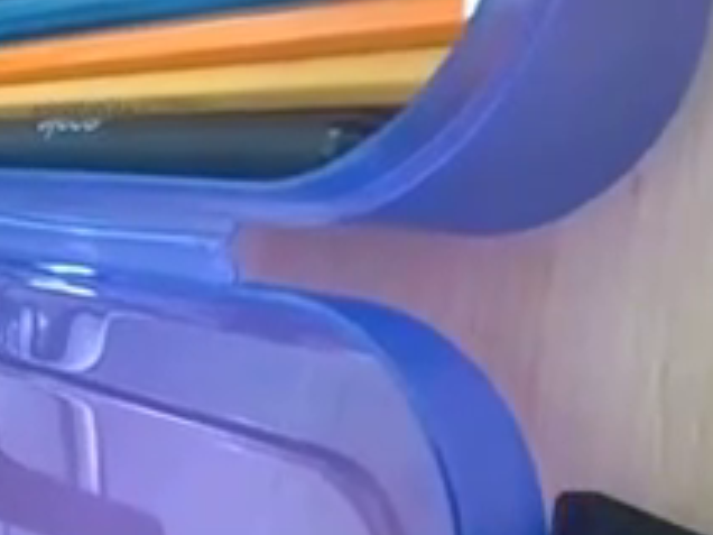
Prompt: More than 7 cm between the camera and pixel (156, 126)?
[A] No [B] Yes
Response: B

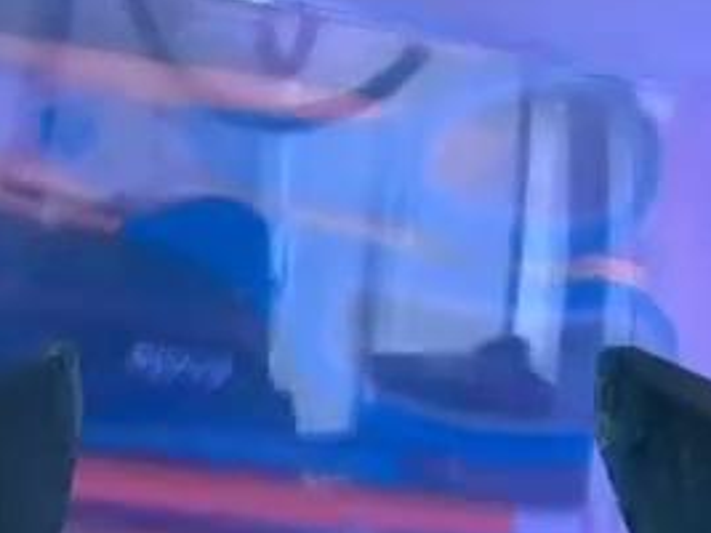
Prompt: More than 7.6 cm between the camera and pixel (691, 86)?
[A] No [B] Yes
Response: B

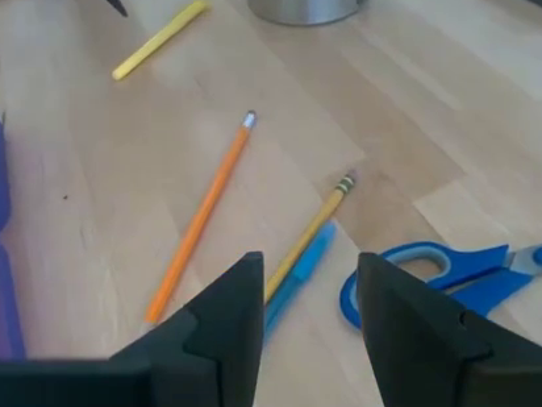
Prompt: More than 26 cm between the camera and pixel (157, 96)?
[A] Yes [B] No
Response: A

